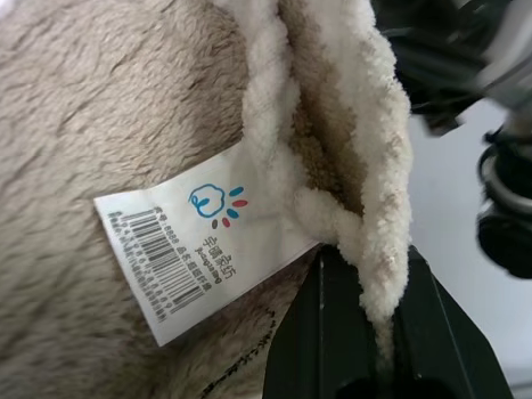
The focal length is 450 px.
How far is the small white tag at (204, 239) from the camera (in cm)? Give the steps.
Real size: about 3.2 cm
Opposite edges: (167, 181), (239, 295)
Size in pixels = sqrt((239 - 167)^2 + (295 - 181)^2) = 135 px
Depth = focal length * real size / size in pixels = 450 * 3.2 / 135 = 10.7 cm
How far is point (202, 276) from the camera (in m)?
0.099
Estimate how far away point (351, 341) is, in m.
0.064
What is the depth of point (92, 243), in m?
0.095
